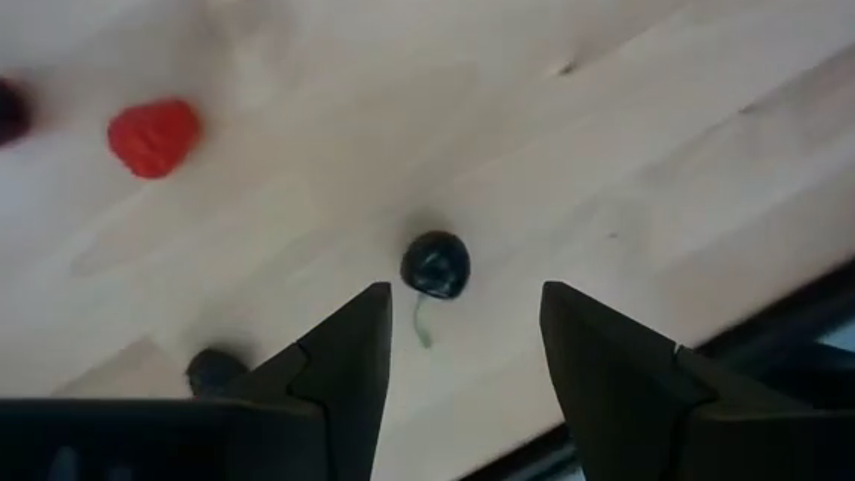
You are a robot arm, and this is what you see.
- After mirroring the image left-to-right, would the dark berry at (436, 265) sit to the left or right of the red berry at (153, 137)?
= left
- In the camera's view, should the gripper head right or left to get from the dark berry at (436, 265) to the red berry at (153, 137)?
= left
- If the items were numbered upward starting from the bottom of the picture, which of the red berry at (153, 137) or the dark berry at (436, 265) gets the smaller number?
= the dark berry
